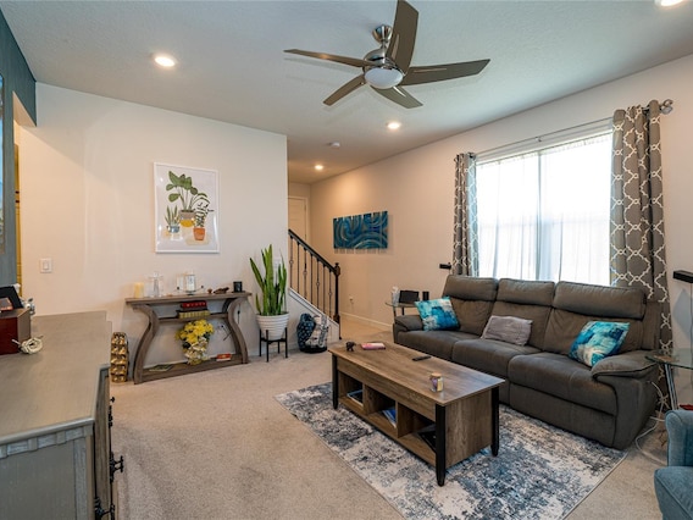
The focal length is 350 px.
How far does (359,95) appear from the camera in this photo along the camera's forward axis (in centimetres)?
343

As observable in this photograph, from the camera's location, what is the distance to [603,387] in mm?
2233

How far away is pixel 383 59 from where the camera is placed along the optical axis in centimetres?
205

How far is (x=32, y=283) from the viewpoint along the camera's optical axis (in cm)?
330

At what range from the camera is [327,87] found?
3.26 meters

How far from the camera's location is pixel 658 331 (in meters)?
2.63

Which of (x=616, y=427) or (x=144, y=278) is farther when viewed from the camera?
(x=144, y=278)

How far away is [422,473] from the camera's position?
6.72ft

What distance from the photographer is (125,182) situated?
3.72m

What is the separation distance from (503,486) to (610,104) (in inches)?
129

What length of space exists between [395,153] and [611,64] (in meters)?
2.99

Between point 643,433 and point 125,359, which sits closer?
point 643,433

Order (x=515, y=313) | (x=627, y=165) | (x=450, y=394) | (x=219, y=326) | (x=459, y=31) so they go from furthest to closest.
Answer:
(x=219, y=326) → (x=515, y=313) → (x=627, y=165) → (x=459, y=31) → (x=450, y=394)

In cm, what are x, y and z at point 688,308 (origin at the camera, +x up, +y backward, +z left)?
(-38, -266, -270)

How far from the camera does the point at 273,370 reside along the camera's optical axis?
12.8ft

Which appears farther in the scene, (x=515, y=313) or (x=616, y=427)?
(x=515, y=313)

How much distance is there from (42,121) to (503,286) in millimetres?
4742

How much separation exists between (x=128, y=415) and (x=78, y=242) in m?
1.77

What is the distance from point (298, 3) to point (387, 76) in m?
0.70

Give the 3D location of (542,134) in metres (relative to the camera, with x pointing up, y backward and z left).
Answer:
(1.31, -3.60, -2.05)

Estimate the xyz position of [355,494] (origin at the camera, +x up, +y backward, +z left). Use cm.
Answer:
(-126, -189, -5)

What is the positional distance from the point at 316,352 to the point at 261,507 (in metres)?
2.73

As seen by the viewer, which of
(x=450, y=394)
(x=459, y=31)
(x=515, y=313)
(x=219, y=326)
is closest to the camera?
(x=450, y=394)
